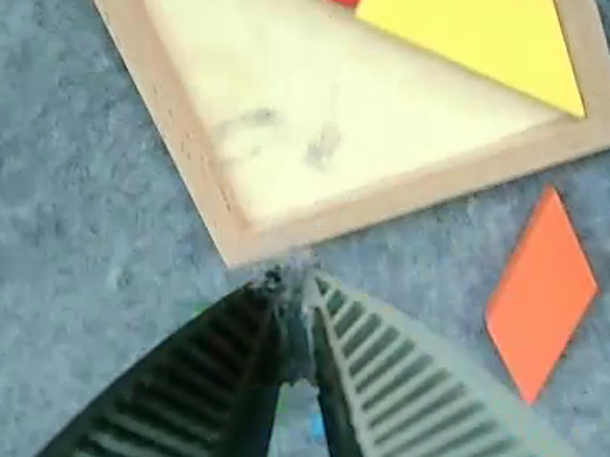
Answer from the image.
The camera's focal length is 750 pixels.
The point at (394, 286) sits 235 millimeters from the camera.
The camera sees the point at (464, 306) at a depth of 237 millimeters.
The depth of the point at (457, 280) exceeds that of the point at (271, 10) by 34 millimeters.
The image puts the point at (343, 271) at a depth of 235 millimeters.
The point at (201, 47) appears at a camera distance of 205 millimeters.
